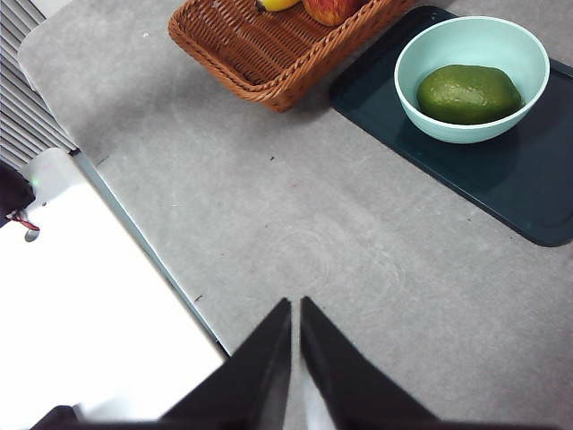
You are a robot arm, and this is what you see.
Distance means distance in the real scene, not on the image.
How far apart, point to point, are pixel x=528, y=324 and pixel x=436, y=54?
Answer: approximately 25.0 cm
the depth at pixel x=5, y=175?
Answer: approximately 44.4 cm
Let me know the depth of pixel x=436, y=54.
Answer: approximately 38.3 cm
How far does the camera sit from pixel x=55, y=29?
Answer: approximately 62.1 cm
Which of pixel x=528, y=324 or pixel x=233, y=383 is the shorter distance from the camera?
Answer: pixel x=233, y=383
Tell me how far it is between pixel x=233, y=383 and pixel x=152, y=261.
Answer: approximately 35.1 cm
